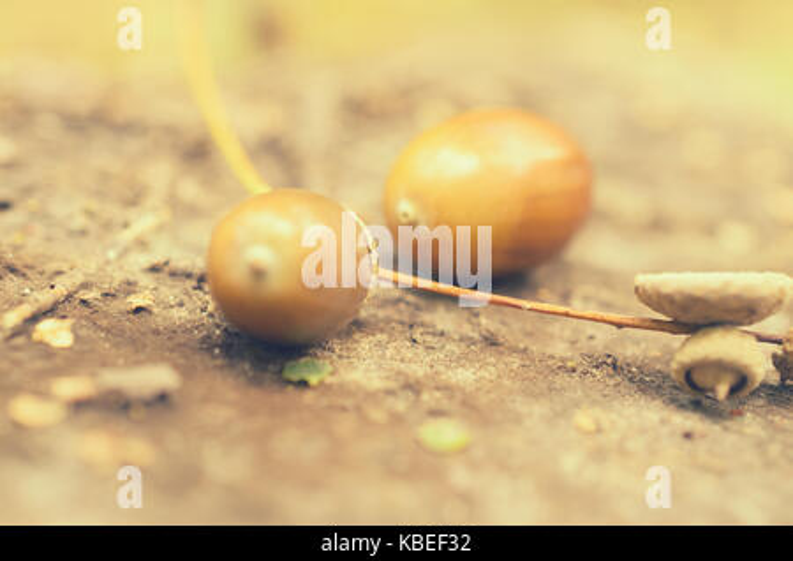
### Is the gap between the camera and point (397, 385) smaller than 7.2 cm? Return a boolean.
false

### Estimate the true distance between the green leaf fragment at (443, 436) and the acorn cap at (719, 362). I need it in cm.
approximately 2.7 cm

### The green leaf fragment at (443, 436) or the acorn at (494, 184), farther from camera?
the acorn

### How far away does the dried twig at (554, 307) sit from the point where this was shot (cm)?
approximately 10.7 cm

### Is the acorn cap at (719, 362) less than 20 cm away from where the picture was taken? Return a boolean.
true

